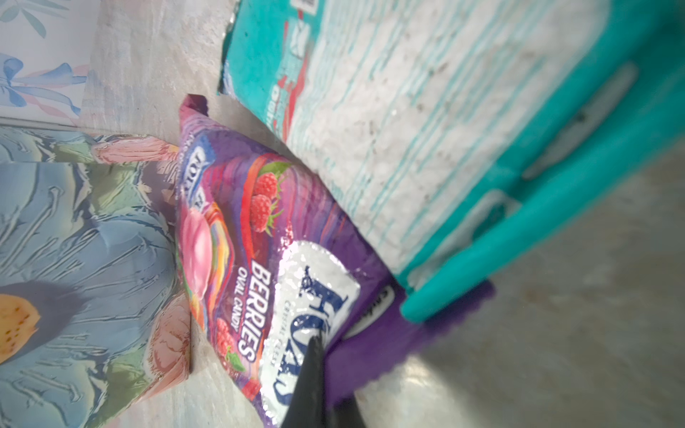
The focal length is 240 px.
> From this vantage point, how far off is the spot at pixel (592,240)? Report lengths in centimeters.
approx. 6.0 cm
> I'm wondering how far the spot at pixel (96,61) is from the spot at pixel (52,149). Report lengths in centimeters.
approx. 27.4 cm
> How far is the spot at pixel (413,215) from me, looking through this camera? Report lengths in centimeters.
approx. 6.2 cm
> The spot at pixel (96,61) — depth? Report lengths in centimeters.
approx. 34.7 cm
